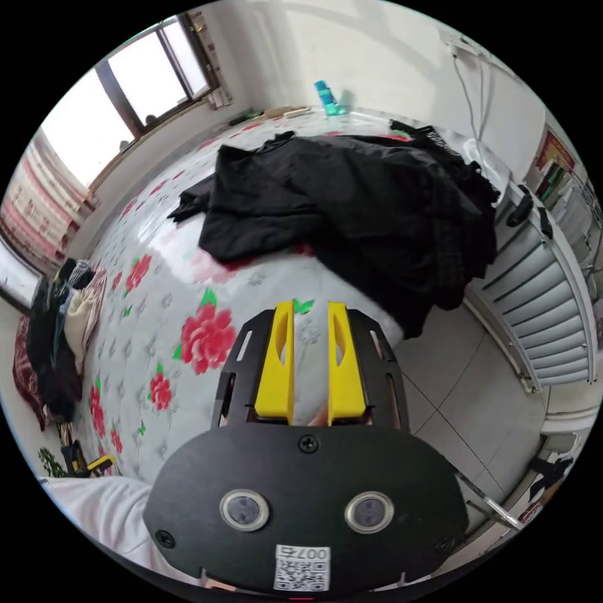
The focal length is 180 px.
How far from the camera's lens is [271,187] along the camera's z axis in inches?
13.63

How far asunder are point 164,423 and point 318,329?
0.377 meters

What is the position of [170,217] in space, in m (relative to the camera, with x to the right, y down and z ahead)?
(-0.475, -0.324, 0.485)

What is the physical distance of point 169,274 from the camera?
39.6 cm

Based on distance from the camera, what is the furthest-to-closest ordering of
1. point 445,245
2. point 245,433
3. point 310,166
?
point 310,166 > point 445,245 > point 245,433

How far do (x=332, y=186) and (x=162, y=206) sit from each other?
2.779 ft

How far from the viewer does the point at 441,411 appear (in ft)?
2.546

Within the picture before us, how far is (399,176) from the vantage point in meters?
0.193

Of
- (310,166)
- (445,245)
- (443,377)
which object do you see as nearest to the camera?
(445,245)

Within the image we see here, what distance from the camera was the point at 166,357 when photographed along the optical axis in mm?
306

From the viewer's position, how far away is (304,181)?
269 millimetres

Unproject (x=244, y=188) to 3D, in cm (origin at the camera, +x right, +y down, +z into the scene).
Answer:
(-14.1, -29.2, 36.5)

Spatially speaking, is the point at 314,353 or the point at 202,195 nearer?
the point at 314,353

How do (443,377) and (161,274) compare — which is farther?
(443,377)

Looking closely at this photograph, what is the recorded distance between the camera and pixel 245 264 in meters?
0.346

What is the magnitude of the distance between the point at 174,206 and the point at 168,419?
770 mm

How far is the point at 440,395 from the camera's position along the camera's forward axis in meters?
0.815

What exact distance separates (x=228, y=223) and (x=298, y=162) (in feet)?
0.677

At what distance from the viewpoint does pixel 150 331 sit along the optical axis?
341mm

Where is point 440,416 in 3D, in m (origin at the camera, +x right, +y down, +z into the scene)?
(0.876, 0.696, 0.767)

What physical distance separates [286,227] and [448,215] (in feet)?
0.883

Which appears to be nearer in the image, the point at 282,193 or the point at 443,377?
the point at 282,193

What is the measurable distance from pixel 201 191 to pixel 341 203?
493 mm
